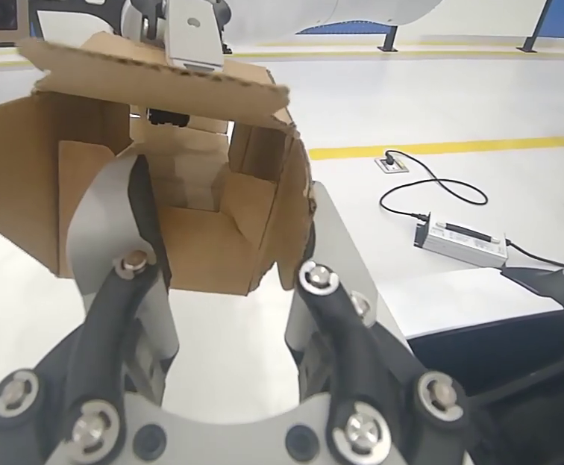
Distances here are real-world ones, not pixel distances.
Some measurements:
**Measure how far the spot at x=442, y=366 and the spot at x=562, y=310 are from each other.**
0.256 m

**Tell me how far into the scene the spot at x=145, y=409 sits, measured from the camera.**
0.064 m

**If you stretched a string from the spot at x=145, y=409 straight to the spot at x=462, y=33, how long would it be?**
4.074 m

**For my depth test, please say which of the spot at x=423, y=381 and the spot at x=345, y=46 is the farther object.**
the spot at x=345, y=46

